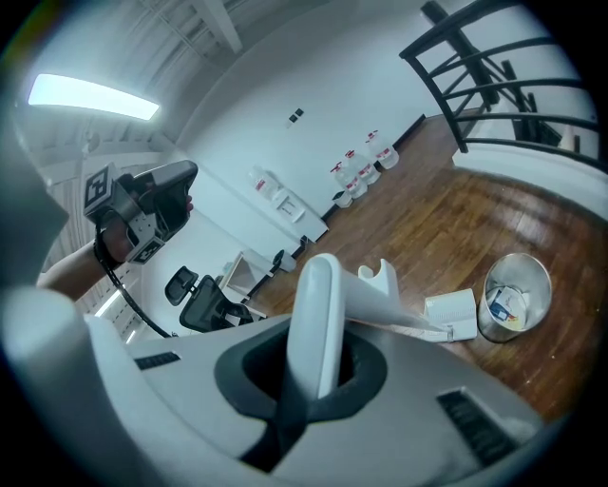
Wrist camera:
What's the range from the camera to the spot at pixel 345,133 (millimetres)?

1690 millimetres

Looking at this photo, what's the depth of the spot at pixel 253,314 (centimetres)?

171.4 centimetres

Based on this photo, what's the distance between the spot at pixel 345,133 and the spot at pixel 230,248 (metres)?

2.573 metres

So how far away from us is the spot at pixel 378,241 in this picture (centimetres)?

115.1 centimetres

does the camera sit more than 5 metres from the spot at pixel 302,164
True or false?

False

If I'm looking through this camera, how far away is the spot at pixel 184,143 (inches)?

58.0 inches

